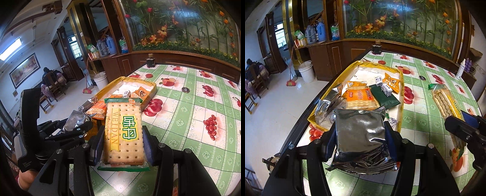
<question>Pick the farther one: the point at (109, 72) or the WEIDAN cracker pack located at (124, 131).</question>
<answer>point at (109, 72)</answer>
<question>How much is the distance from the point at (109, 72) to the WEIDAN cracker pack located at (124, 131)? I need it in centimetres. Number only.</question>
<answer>173</answer>
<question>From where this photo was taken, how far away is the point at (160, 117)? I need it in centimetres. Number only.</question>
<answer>26</answer>
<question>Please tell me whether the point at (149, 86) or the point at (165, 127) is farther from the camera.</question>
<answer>point at (149, 86)</answer>
